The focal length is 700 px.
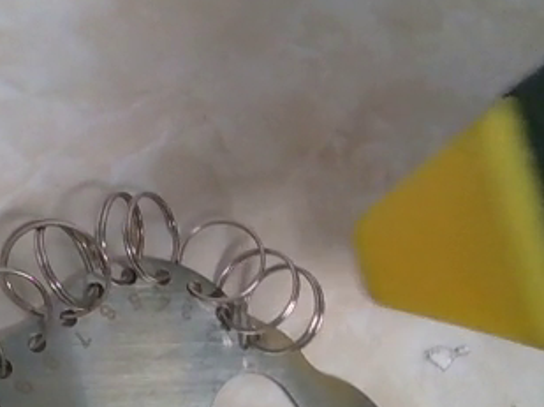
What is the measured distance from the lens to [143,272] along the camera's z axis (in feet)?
0.572

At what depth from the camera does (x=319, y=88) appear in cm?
23.0

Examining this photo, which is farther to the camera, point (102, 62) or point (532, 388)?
point (532, 388)

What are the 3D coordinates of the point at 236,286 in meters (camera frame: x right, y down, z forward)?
(-0.010, 0.022, 0.187)

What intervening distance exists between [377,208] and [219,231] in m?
0.079

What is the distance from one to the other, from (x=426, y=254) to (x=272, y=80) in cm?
12.2

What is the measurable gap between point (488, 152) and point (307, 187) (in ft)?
0.372

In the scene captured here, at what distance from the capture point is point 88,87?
18.8 centimetres

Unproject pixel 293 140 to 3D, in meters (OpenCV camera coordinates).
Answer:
(0.006, -0.019, 0.216)

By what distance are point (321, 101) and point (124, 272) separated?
0.092 m

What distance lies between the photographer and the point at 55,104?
181 millimetres

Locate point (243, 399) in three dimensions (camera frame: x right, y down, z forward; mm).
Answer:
(-7, 49, 175)

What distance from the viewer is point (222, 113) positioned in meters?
0.207

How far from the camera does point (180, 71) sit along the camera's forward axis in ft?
0.675

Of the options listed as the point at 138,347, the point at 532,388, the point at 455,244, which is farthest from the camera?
the point at 532,388

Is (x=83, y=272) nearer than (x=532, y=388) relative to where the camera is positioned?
Yes

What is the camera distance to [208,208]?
19.2 cm

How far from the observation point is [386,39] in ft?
0.836

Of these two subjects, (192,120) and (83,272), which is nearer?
(83,272)

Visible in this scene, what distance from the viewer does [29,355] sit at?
152mm

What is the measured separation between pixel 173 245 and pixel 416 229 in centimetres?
8.5

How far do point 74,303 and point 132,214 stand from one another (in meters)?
0.030

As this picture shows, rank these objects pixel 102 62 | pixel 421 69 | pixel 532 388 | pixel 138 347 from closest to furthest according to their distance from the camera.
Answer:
pixel 138 347, pixel 102 62, pixel 532 388, pixel 421 69
